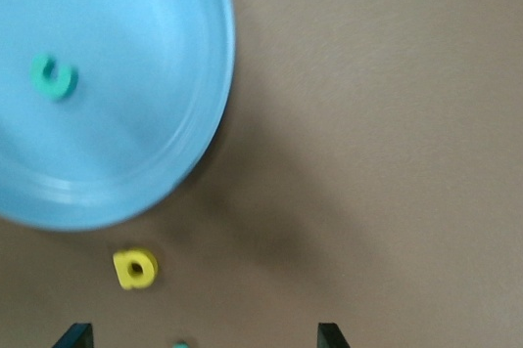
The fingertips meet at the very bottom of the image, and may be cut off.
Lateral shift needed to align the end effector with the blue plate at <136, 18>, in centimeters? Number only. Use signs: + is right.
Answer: -4.0
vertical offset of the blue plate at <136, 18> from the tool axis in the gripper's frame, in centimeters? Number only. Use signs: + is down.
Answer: -15.0
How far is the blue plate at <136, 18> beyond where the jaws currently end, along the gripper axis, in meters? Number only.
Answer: 0.052
